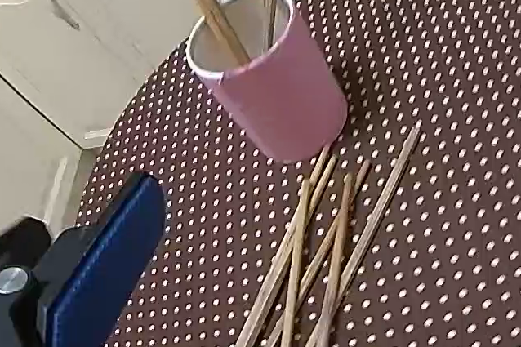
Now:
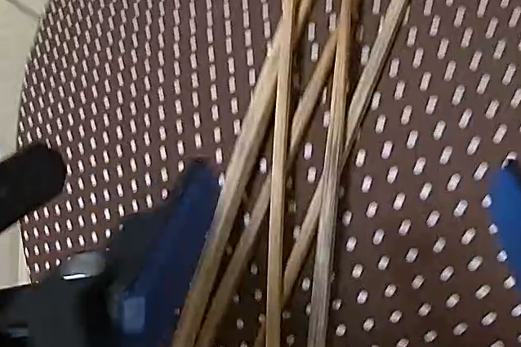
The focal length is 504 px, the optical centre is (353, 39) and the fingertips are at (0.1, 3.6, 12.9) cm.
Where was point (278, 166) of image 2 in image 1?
[290, 309]
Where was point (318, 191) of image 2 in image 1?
[317, 327]
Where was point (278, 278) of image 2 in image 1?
out of view
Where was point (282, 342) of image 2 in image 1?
out of view
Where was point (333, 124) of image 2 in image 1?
[330, 283]
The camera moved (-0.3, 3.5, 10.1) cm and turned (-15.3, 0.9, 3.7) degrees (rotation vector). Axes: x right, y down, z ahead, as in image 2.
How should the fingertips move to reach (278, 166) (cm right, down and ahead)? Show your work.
Match in image 1: (290, 309)
Lens distortion: too large to triangulate
Depth by eye ~ 21.3 cm
Right of the camera ~ -3.2 cm
Down from the camera ~ 5.6 cm
Offset = (right, down, depth) - fingertips = (-3.2, 5.6, 21.3) - (0.1, 3.6, 12.9) = (-3.3, 2.0, 8.4) cm
Would closing now pinch that exact spot? no
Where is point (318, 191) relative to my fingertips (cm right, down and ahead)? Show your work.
Match in image 1: (317, 327)
Lens distortion: too large to triangulate
Depth by eye ~ 20.8 cm
Right of the camera ~ -1.5 cm
Down from the camera ~ 6.5 cm
Offset = (right, down, depth) - fingertips = (-1.5, 6.5, 20.8) - (0.1, 3.6, 12.9) = (-1.6, 2.9, 7.9) cm
Would closing now pinch that exact spot? no
